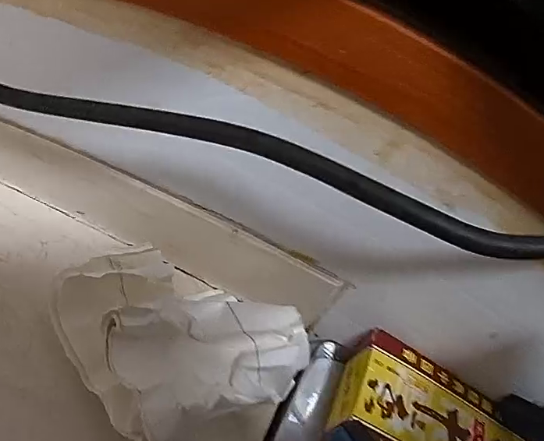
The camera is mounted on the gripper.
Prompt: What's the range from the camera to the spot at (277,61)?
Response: 142mm

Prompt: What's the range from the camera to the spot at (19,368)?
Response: 167mm

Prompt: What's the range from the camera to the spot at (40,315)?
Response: 185mm

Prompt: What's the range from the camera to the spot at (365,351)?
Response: 204mm

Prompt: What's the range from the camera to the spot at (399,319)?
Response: 197mm

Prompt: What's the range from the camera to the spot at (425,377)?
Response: 200mm

